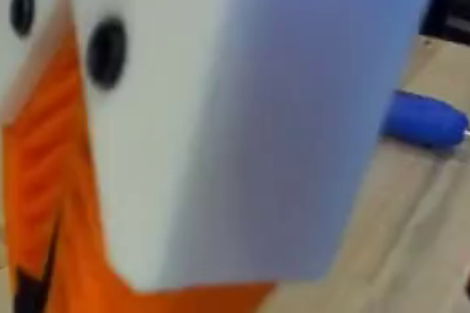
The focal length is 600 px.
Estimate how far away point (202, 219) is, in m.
0.090
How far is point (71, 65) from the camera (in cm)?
13.6
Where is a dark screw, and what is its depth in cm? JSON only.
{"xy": [106, 48], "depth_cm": 9.8}
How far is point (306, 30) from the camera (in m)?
0.082
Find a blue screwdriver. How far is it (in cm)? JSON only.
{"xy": [427, 123], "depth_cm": 57.5}
